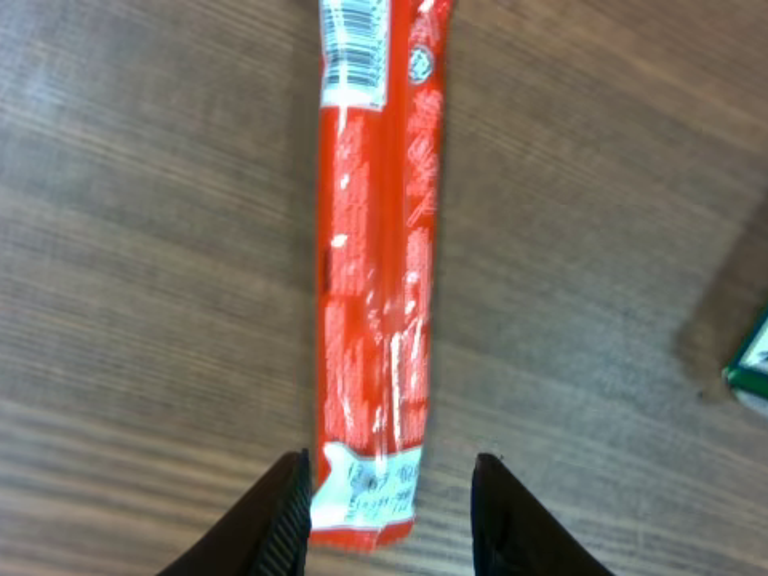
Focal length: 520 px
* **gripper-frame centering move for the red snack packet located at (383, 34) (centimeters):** 0.2 left, 7.4 up
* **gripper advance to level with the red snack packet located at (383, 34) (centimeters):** 5.8
